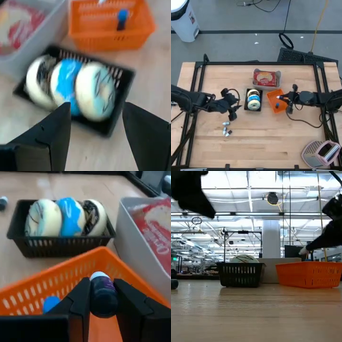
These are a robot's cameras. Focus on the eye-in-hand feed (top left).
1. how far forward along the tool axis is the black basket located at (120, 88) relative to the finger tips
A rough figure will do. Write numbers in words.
fifteen centimetres
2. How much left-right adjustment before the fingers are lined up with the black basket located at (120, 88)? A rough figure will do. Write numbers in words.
right five centimetres
